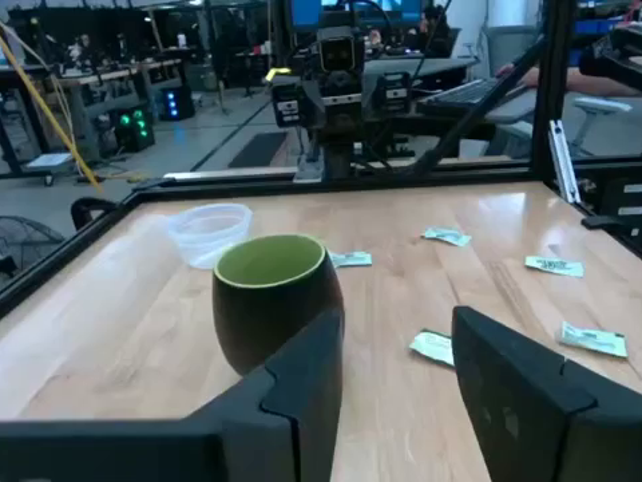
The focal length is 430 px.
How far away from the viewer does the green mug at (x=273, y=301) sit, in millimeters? The green mug at (x=273, y=301) sits about 302 mm away.
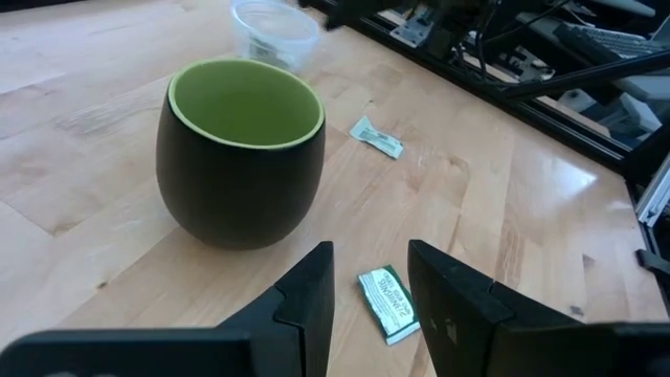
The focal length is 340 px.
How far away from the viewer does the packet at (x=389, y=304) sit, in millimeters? The packet at (x=389, y=304) sits about 248 mm away.
